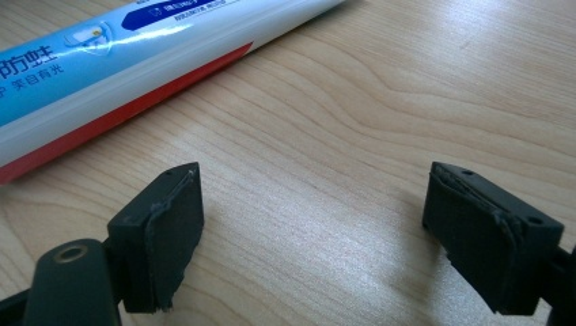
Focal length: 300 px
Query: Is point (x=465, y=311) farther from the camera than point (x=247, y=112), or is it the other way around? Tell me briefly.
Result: Probably point (x=247, y=112).
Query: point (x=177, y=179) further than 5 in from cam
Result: No.
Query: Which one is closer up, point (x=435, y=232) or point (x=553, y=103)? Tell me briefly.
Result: Point (x=435, y=232) is nearer the lens.
